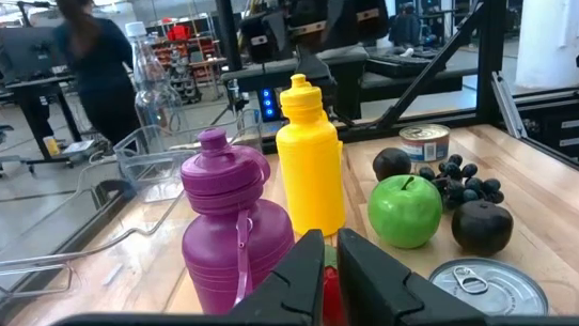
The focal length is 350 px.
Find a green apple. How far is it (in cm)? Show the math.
Location: (406, 205)
Edges: (368, 211), (441, 211)
Span in the image = 441 - 368 = 73 px
Real span ~ 7.7 cm
Distance from the camera = focal length * real span / span in the image = 350 * 7.7 / 73 = 36.9 cm
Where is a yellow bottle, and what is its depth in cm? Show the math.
Location: (309, 144)
Edges: (296, 75), (324, 234)
Span in the image = sqrt((324 - 296)**2 + (234 - 75)**2) = 161 px
Real span ~ 19.4 cm
Distance from the camera = focal length * real span / span in the image = 350 * 19.4 / 161 = 42.2 cm
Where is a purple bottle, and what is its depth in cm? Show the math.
Location: (237, 239)
Edges: (184, 233), (269, 201)
Span in the image = sqrt((269 - 184)**2 + (233 - 201)**2) = 91 px
Real span ~ 5.6 cm
Distance from the camera = focal length * real span / span in the image = 350 * 5.6 / 91 = 21.5 cm
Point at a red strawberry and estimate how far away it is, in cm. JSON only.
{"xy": [332, 305], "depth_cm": 28.8}
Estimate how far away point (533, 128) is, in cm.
74.3
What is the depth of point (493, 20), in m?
0.665
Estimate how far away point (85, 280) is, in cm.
42.7
